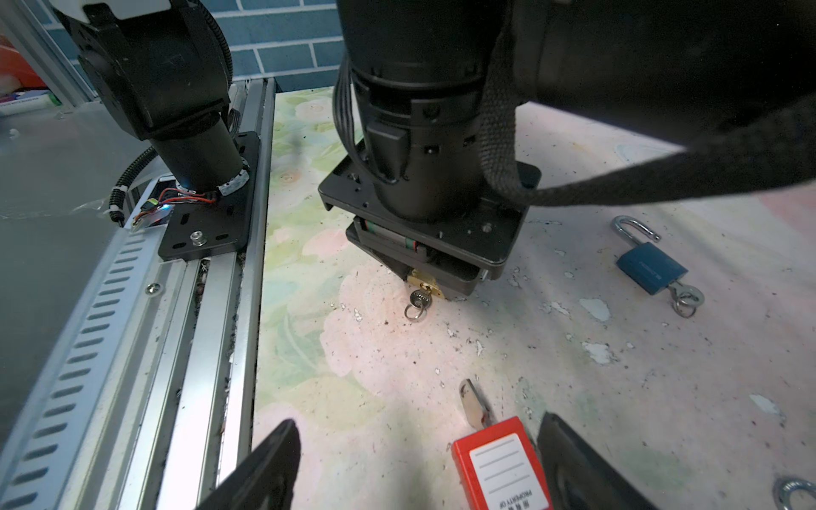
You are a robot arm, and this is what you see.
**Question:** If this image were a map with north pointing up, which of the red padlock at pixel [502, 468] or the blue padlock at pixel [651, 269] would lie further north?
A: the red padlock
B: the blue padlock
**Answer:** B

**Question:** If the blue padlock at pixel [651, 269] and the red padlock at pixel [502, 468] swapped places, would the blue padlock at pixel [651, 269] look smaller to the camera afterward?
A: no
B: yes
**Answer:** A

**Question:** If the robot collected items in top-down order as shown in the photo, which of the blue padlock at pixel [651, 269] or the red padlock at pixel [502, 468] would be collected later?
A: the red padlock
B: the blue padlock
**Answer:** A

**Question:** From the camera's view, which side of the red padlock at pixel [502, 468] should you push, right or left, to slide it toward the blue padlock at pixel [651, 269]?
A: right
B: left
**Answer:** B

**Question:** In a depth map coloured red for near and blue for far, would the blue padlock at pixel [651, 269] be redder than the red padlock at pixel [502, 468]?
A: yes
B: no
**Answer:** B

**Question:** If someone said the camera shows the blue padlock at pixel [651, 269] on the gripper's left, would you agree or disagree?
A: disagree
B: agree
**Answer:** A

